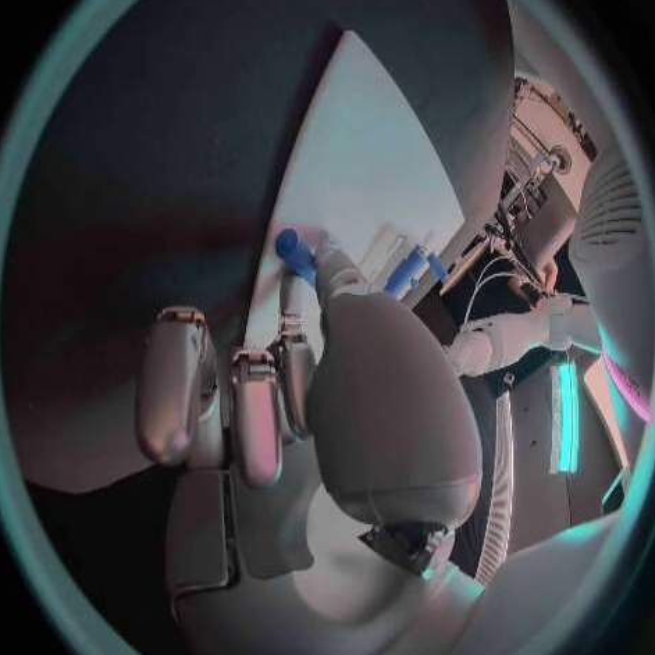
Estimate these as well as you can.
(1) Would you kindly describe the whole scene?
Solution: A grey robotic hand with jointed fingers is seen from close up, with its fingertips near a blue cylindrical piece over a pale board on a dark surface. Another blue piece lies on the board, and what looks like a second robotic arm is off to the right. The background holds some cables and equipment, and the view is framed by a round lens edge.
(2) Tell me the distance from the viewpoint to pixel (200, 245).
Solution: Roughly 7.6 cm
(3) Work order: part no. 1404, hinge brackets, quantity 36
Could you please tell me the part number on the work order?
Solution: The part number is 1404.
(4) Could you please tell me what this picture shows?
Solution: A robotic hand is reaching over a dark surface towards a pale board with small blue objects on it.
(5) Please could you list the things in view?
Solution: In view are a grey robotic hand, a pale board, blue cylindrical pieces, a dark surface, another robotic arm and some cables.
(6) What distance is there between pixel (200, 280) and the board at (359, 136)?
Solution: Roughly 10.6 cm
